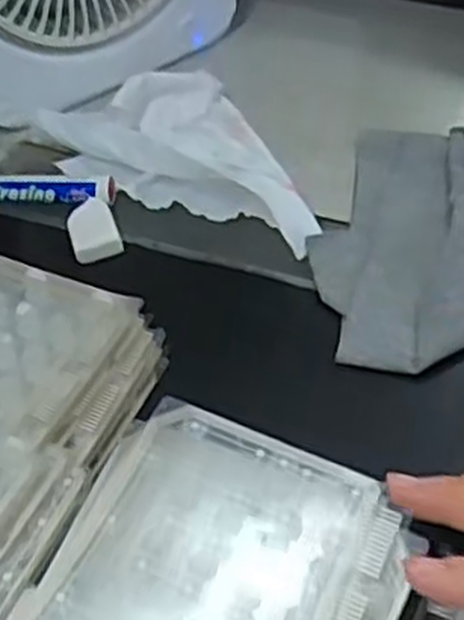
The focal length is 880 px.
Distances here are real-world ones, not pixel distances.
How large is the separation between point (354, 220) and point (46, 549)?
0.23 m

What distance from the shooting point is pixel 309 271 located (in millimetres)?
444

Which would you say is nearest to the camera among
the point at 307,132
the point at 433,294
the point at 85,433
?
the point at 85,433

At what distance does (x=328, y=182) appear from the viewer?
1.618 feet

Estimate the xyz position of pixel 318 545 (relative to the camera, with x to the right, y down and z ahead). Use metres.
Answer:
(0.030, 0.082, 0.318)

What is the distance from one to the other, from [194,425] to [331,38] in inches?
13.94

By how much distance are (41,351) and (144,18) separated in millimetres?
268

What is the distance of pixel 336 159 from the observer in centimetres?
51.0

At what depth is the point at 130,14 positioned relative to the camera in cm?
54.2

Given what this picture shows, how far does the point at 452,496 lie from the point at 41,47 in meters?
0.36

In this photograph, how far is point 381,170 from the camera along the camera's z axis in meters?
0.49

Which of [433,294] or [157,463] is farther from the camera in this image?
[433,294]

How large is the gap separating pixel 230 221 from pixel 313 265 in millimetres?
57

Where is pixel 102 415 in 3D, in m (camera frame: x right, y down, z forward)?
(-0.056, 0.045, 0.377)

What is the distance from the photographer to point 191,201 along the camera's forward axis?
48.5 centimetres

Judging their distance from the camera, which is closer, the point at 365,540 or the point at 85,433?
the point at 365,540

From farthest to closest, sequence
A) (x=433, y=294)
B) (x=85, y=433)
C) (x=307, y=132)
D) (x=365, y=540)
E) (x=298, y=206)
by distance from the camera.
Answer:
(x=307, y=132)
(x=298, y=206)
(x=433, y=294)
(x=85, y=433)
(x=365, y=540)

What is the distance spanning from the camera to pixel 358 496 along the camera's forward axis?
0.33m

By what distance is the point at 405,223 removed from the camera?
45.4 centimetres

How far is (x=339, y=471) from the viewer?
1.094 ft

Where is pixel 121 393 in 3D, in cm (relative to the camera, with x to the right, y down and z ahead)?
(-4.8, 3.6, 38.5)

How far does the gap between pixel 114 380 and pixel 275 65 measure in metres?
0.29
